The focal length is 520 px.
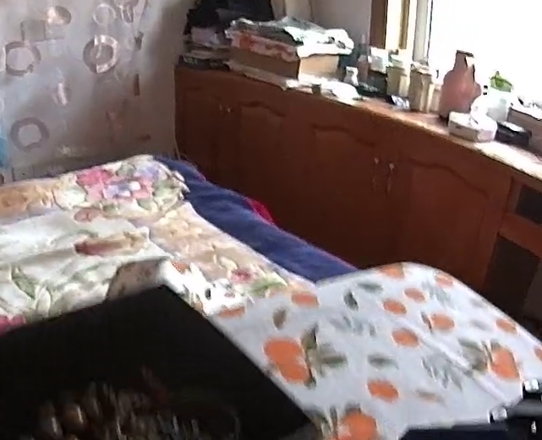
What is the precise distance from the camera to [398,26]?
6.352 feet

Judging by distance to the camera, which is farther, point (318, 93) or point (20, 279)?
point (318, 93)

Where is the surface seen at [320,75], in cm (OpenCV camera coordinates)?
(19.3, -52.4, 182.9)

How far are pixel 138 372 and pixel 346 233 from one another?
1.47 metres

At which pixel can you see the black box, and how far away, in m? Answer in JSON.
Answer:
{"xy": [259, 388], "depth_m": 0.221}

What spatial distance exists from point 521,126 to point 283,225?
3.068 ft

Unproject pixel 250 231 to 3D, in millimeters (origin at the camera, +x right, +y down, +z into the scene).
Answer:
(-46, 27, 1194)

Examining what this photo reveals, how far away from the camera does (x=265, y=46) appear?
5.920 feet

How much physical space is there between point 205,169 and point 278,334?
194.1 centimetres

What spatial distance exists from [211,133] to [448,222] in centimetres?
110.6

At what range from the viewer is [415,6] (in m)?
1.92

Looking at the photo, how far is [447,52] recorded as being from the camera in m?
1.91

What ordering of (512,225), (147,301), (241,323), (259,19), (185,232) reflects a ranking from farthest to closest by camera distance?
(259,19) → (512,225) → (185,232) → (241,323) → (147,301)

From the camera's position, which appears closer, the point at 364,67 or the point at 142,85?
the point at 364,67

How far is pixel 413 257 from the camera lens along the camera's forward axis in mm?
1513

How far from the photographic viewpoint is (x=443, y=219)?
1.42m

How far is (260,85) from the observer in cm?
188.7

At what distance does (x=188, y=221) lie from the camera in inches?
47.68
